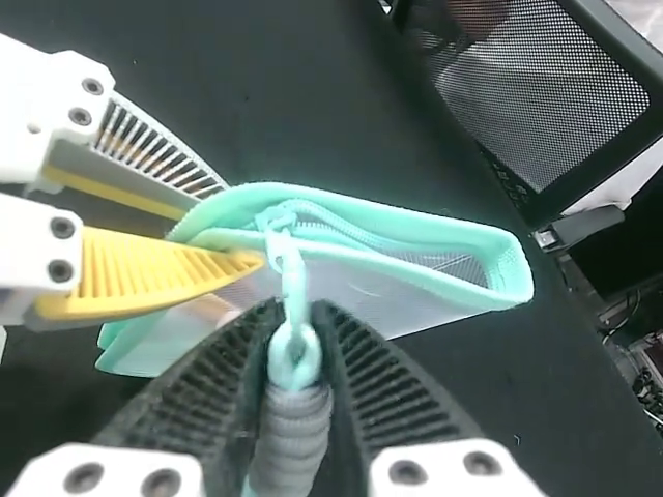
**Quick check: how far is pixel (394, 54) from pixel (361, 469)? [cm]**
The distance is about 57.4 centimeters.

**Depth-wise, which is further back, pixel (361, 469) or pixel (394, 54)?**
That would be pixel (394, 54).

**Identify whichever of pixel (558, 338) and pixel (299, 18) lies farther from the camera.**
Pixel (299, 18) is further.

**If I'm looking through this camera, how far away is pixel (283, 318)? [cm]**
Roughly 12.7 centimeters.

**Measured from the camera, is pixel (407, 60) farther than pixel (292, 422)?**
Yes

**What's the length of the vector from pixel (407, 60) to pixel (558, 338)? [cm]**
Around 36.4 centimeters.

